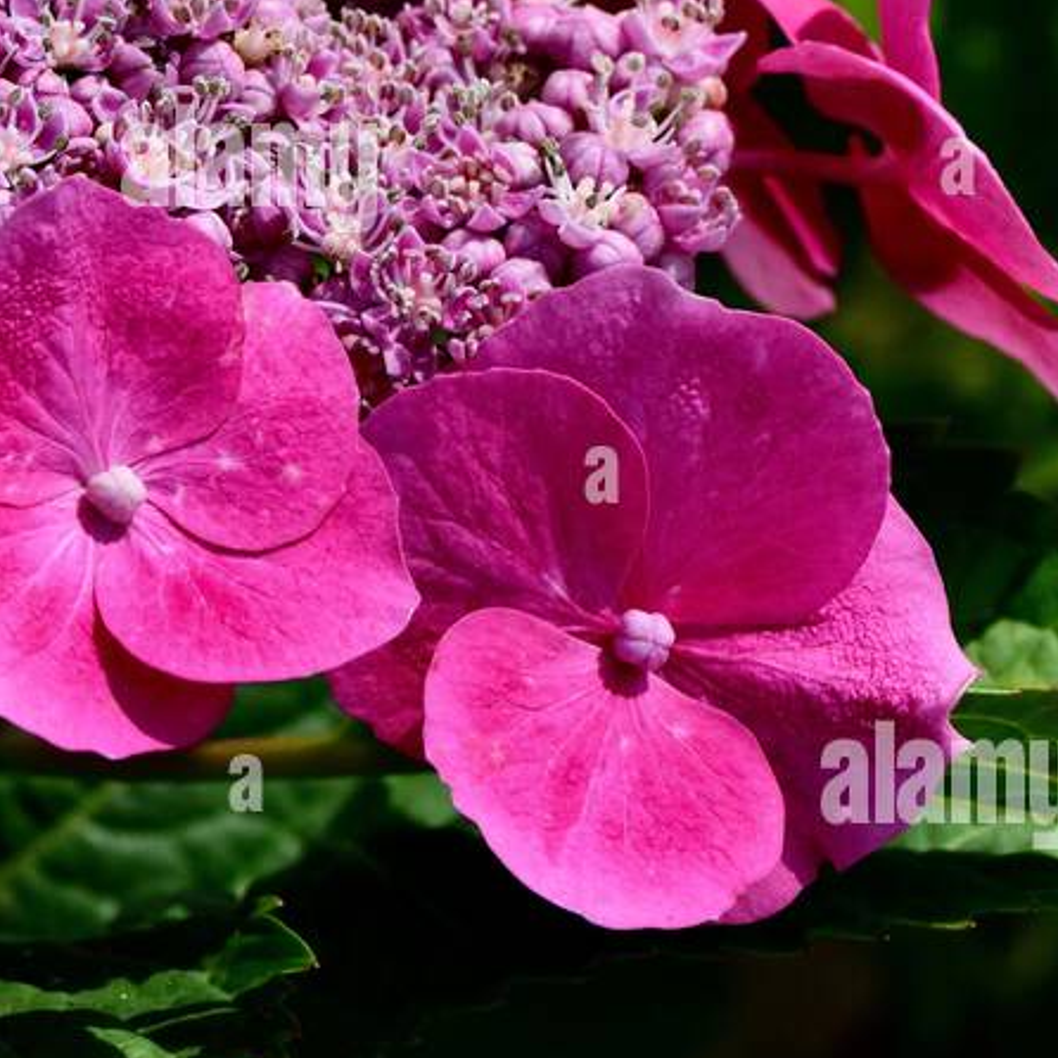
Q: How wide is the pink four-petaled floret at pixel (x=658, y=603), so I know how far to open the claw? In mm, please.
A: 38mm
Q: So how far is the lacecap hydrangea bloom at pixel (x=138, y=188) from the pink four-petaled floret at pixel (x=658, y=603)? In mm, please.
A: 39mm
